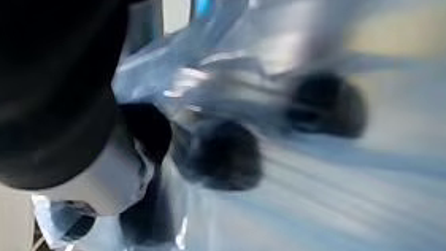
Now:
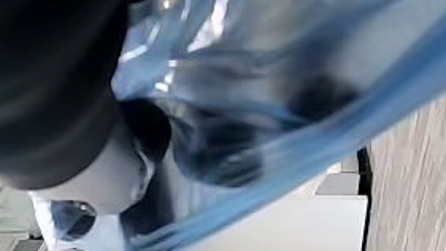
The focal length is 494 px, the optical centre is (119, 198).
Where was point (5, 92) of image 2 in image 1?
on the gripper
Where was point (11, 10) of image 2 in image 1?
on the gripper
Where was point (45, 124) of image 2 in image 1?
on the gripper
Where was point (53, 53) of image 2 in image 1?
on the gripper
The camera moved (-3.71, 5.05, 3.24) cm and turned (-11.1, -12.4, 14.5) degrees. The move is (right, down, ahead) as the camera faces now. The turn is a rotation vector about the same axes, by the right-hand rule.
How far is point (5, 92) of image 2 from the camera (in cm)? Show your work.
Match in image 1: it moves with the camera, so can't triangulate
Estimated depth ≈ 5.5 cm
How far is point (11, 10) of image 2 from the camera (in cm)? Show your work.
Match in image 1: it moves with the camera, so can't triangulate
Estimated depth ≈ 4.7 cm
